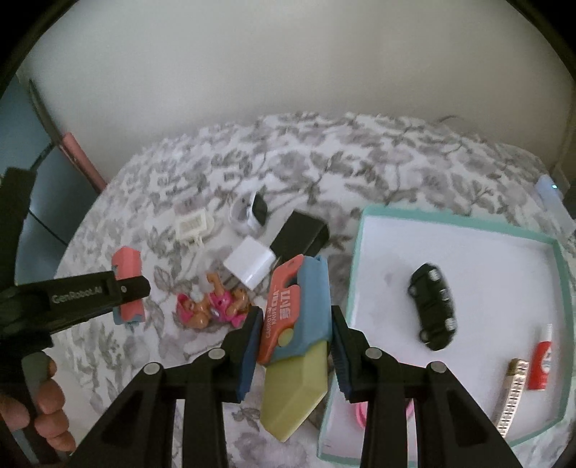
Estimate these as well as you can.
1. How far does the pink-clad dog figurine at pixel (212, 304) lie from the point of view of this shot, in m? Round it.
approximately 0.20 m
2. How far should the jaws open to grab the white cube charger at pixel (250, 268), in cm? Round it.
approximately 4 cm
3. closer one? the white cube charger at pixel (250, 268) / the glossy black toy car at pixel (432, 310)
the glossy black toy car
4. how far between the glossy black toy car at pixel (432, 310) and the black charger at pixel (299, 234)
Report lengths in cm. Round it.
approximately 14 cm
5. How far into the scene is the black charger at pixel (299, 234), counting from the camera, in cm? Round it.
approximately 22 cm
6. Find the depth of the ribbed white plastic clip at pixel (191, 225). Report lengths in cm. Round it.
approximately 27 cm
